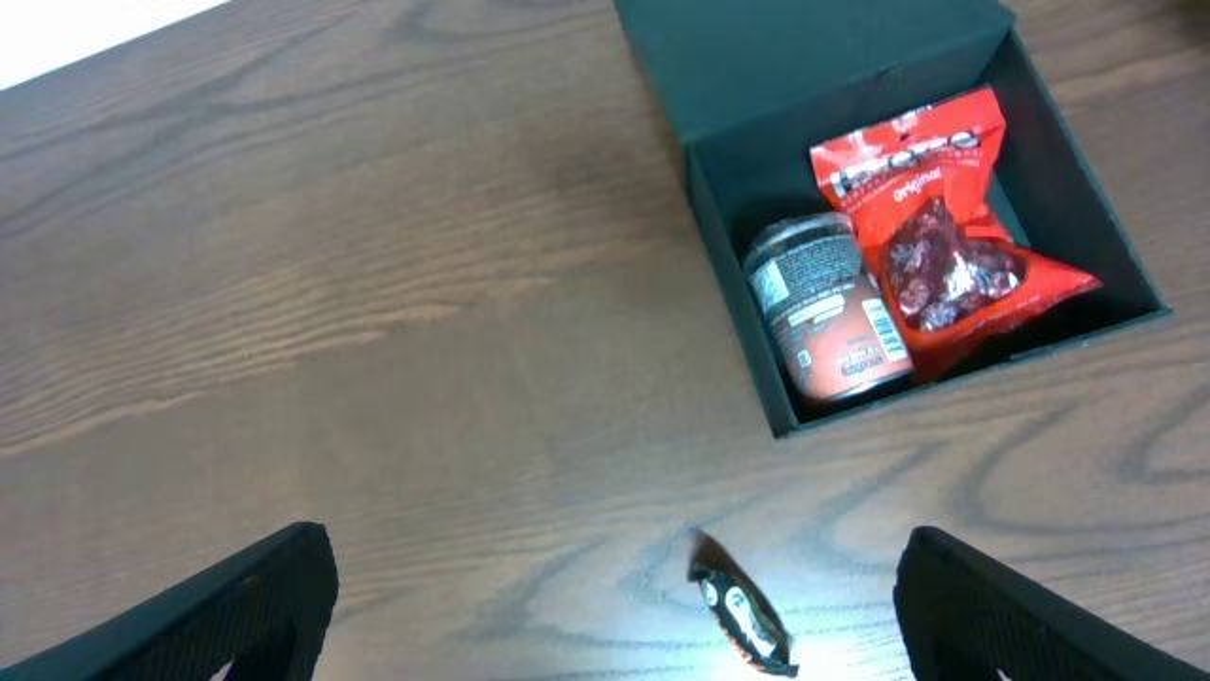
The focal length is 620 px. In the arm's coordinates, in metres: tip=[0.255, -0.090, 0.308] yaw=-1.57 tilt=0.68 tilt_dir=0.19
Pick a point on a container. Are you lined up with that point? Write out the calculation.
Container: pixel (821, 303)
Spot straight below the gripper: (680, 494)
Gap right in the picture: about 0.083 m
Gap up in the picture: about 0.107 m
Picture right, in the arm's axes = (cos(yaw), sin(yaw)) = (cos(-1.57), sin(-1.57)) = (0.001, -1.000)
Picture up, in the arm's axes = (-sin(yaw), cos(yaw)) = (1.000, 0.001)
Move = gap right * picture right + gap up * picture up = 0.083 * (0.001, -1.000) + 0.107 * (1.000, 0.001) = (0.107, -0.083) m
Target = tip + move = (0.255, -0.090) + (0.107, -0.083) = (0.362, -0.173) m
Length of the move = sqrt(0.107^2 + (-0.083)^2) = 0.135 m
Lined up (within 0.02 m)? 0.135 >= 0.02, so no
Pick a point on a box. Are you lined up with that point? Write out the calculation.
Box: pixel (776, 72)
Spot straight below the gripper: (680, 494)
Gap right in the picture: about 0.065 m
Gap up in the picture: about 0.252 m
Picture right, in the arm's axes = (cos(yaw), sin(yaw)) = (cos(-1.57), sin(-1.57)) = (0.001, -1.000)
Picture up, in the arm's axes = (-sin(yaw), cos(yaw)) = (1.000, 0.001)
Move = gap right * picture right + gap up * picture up = 0.065 * (0.001, -1.000) + 0.252 * (1.000, 0.001) = (0.252, -0.065) m
Target = tip + move = (0.255, -0.090) + (0.252, -0.065) = (0.507, -0.155) m
Length of the move = sqrt(0.252^2 + (-0.065)^2) = 0.260 m
Lined up (within 0.02 m)? 0.260 >= 0.02, so no
